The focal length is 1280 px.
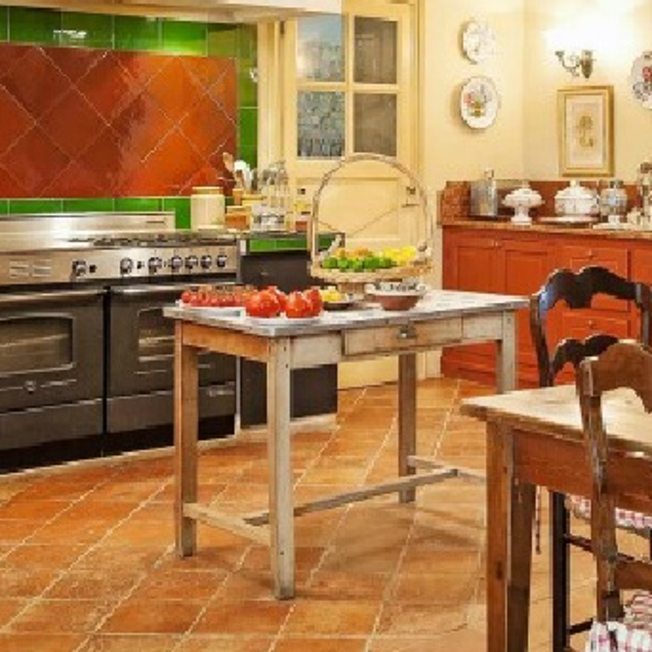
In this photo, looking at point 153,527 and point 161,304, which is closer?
point 153,527

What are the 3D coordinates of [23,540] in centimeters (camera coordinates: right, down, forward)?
(-109, 77, 489)

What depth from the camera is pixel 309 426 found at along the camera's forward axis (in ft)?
21.8

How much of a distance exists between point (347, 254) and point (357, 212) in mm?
3139

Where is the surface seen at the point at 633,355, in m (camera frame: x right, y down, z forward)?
(0.51, 0.05, 2.11)

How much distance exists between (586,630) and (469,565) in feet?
2.90

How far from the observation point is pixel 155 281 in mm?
6100

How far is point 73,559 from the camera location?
4.65 metres

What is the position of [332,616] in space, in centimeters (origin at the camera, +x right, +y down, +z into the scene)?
(3, 87, 401)

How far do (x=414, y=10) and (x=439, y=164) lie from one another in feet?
3.24

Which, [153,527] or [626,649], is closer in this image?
[626,649]

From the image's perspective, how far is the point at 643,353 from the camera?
209 centimetres

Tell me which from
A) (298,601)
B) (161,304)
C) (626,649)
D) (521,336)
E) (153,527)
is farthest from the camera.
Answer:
(521,336)

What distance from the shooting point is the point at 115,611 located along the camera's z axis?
13.6 feet

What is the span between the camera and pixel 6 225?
637 centimetres

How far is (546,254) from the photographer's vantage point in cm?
739

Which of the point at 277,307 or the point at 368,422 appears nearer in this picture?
the point at 277,307

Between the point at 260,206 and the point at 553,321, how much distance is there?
1.89m

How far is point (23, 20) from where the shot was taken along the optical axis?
6.40 meters

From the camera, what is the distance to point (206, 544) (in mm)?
4774

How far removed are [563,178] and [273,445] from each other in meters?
4.63

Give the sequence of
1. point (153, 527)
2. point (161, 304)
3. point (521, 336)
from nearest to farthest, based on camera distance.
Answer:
point (153, 527)
point (161, 304)
point (521, 336)

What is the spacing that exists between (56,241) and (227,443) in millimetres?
1294
